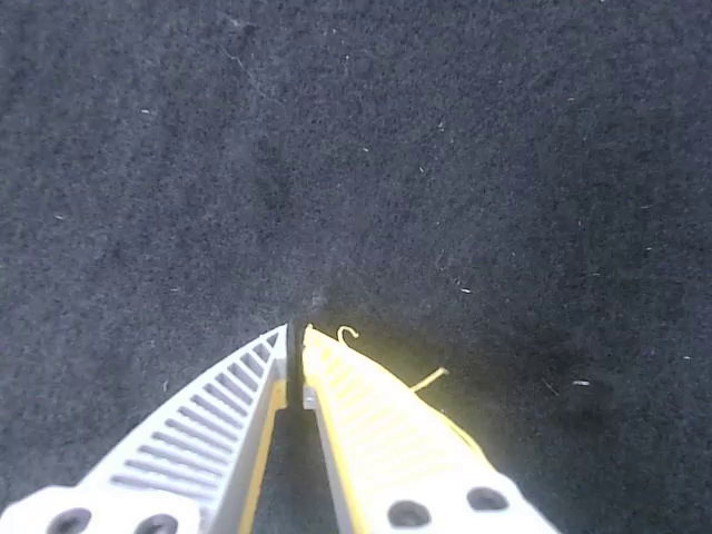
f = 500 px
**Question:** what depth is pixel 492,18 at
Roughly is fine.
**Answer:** 14 centimetres

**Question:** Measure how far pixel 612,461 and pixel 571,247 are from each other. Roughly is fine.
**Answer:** 6 centimetres

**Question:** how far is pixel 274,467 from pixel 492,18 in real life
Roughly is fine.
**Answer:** 13 centimetres

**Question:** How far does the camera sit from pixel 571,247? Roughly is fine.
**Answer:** 14 centimetres

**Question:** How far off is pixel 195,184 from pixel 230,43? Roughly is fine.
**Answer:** 4 centimetres

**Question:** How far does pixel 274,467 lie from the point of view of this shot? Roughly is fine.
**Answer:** 13 centimetres

